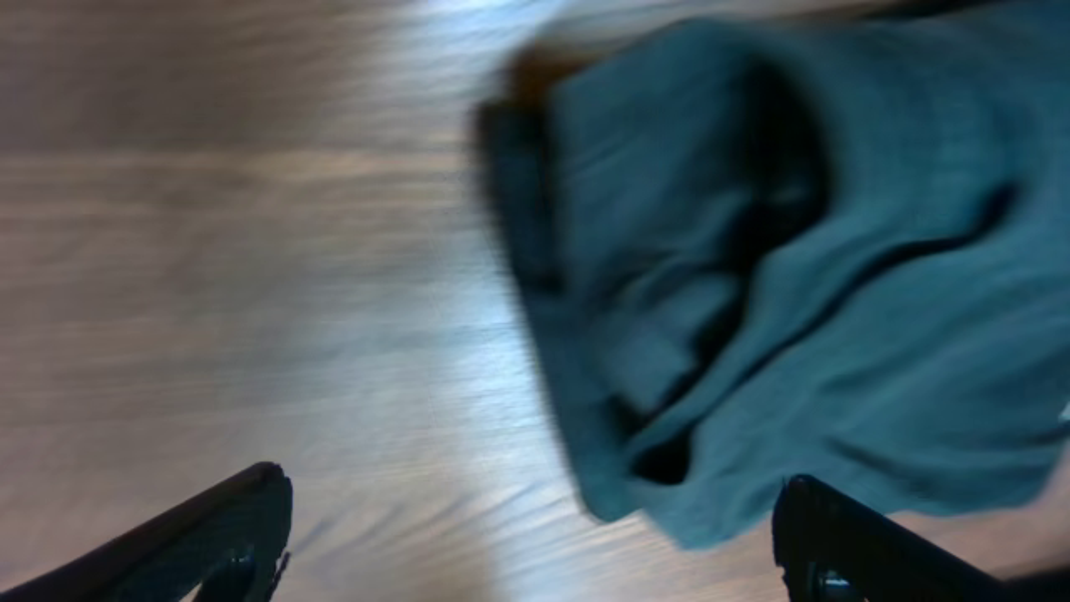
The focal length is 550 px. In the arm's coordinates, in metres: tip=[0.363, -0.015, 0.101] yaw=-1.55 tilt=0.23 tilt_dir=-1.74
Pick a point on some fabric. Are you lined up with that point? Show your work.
Fabric: pixel (781, 189)
Going straight down, the gripper lands at: (462, 249)
Gap right in the image ≈ 0.098 m
Gap up in the image ≈ 0.026 m
Image right, in the arm's axes = (cos(yaw), sin(yaw)) = (cos(-1.55), sin(-1.55)) = (0.021, -1.000)
Image up, in the arm's axes = (-sin(yaw), cos(yaw)) = (1.000, 0.021)
Move = gap right × image right + gap up × image up = 0.098 × (0.021, -1.000) + 0.026 × (1.000, 0.021) = (0.028, -0.097) m
New position = tip + move = (0.363, -0.015) + (0.028, -0.097) = (0.391, -0.112) m
Distance to move = √(0.028² + (-0.097)²) = 0.101 m
Lined up (within 0.02 m)? 0.101 ≥ 0.02, so no
